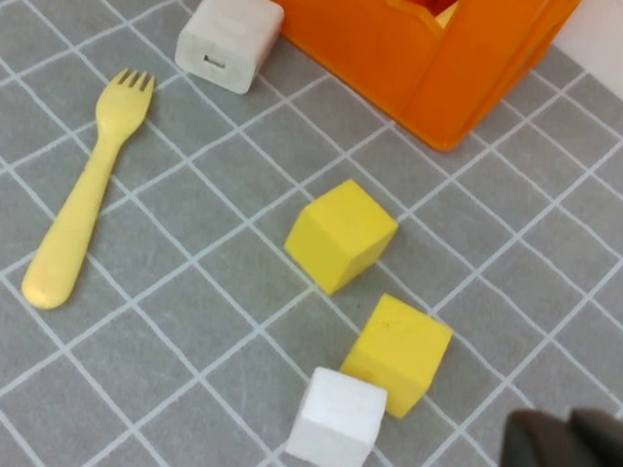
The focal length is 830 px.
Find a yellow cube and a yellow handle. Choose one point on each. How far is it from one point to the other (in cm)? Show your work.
Yellow cube: pixel (341, 233), depth ~ 40.0 cm
Yellow handle: pixel (50, 277), depth ~ 39.0 cm
Offset in the image plane ~ 13.9 cm
Depth offset = 40.0 - 39.0 = 1.0 cm
Distance = sqrt(offset in the image plane**2 + depth offset**2) = sqrt(13.9**2 + 1.0**2) = 13.9 cm
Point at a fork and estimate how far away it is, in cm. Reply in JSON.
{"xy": [120, 109], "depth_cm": 45.0}
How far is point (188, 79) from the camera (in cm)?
48.2
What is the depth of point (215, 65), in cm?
47.6
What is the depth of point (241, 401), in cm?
38.3
